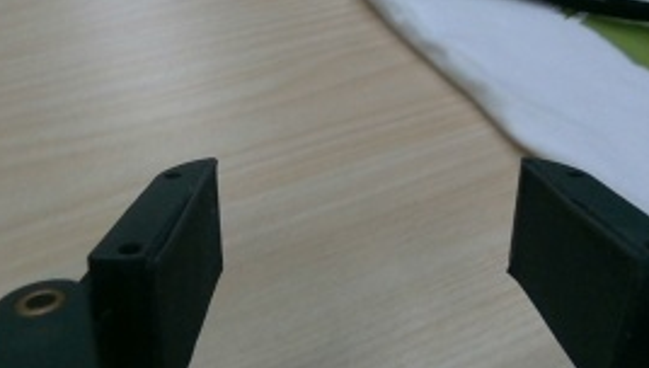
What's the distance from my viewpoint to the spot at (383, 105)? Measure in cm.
19.7 cm
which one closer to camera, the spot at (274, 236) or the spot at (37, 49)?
The spot at (274, 236)
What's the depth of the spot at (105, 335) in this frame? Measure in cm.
7.0 cm
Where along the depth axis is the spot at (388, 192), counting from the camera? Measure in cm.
16.8 cm
